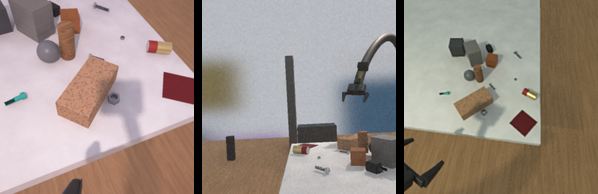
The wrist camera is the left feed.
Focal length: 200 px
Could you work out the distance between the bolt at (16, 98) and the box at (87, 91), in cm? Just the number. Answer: 11.8
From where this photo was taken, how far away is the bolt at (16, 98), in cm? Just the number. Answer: 32.5
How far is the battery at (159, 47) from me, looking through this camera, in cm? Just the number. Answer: 40.9
